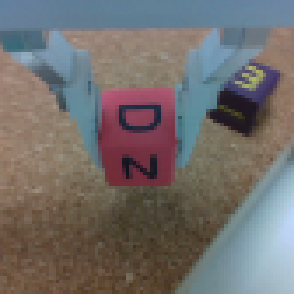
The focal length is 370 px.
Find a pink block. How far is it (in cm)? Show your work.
Pixel: (138, 141)
Opposite edges: (103, 136), (173, 136)
Span in pixels = 173 − 103 = 70 px
Physical span ≈ 3.3 cm
Distance = focal length × physical span ÷ span in pixels = 370 × 3.3 ÷ 70 = 17.4 cm
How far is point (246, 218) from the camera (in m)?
0.241
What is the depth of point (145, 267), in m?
0.206
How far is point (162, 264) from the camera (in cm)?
20.7
